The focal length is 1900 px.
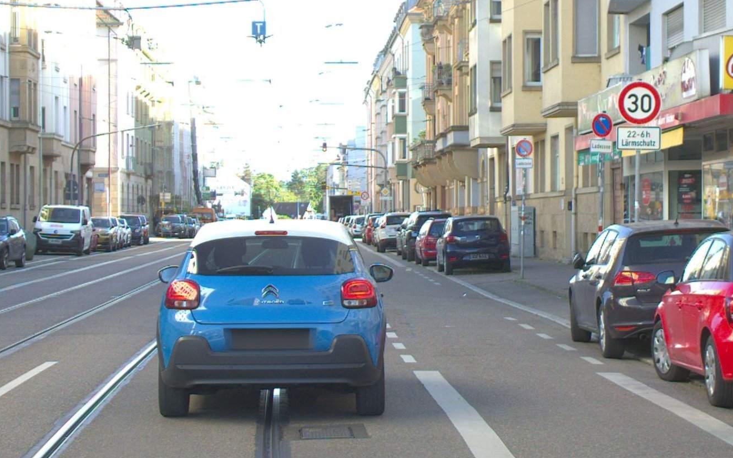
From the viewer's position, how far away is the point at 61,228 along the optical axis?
2889 inches

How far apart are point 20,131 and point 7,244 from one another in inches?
1051

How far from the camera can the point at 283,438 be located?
43.5 ft

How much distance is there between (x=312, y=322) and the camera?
1326 cm

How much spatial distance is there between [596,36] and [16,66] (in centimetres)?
3689

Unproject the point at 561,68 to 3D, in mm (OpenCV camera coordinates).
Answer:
(5142, -4199, 50161)

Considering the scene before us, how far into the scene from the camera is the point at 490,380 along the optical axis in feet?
58.1

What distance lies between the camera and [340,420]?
14.1m

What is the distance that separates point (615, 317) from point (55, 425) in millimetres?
8610

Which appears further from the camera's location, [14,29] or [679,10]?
[14,29]

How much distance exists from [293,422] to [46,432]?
1841 mm

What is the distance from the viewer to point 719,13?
3576cm

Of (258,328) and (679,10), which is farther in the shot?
(679,10)

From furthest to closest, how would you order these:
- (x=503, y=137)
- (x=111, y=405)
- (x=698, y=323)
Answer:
(x=503, y=137) > (x=698, y=323) > (x=111, y=405)

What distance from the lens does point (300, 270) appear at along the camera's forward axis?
526 inches

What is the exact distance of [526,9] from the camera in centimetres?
5959

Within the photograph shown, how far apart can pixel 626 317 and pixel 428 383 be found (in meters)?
3.76

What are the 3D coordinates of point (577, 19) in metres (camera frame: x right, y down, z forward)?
(5.26, -5.19, 47.54)

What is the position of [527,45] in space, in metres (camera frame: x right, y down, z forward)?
(5.06, -5.71, 59.67)

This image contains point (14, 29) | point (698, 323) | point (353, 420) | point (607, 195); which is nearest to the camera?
point (353, 420)

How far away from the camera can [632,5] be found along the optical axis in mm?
46566

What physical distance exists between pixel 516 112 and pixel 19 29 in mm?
22323

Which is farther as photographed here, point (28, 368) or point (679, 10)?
point (679, 10)
